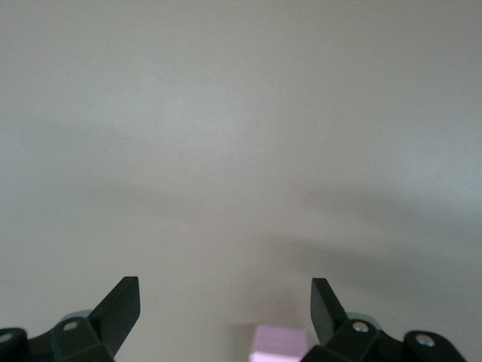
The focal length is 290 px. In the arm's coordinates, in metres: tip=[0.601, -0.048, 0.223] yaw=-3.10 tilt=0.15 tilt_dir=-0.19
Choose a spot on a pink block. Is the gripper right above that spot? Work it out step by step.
Pink block: pixel (276, 343)
Where the gripper would land: (261, 222)
Gap right in the image ≈ 0.019 m
Gap up in the image ≈ -0.146 m
Image right, in the arm's axes = (cos(yaw), sin(yaw)) = (cos(-3.10), sin(-3.10)) = (-0.999, -0.042)
Image up, in the arm's axes = (-sin(yaw), cos(yaw)) = (0.042, -0.999)
Move = gap right · image right + gap up · image up = 0.019 · (-0.999, -0.042) + (-0.146) · (0.042, -0.999) = (-0.025, 0.145) m
New position = tip + move = (0.601, -0.048) + (-0.025, 0.145) = (0.576, 0.097) m
Length of the move = √((-0.025)² + 0.145²) = 0.147 m
Lined up (within 0.02 m)? 0.147 ≥ 0.02, so no
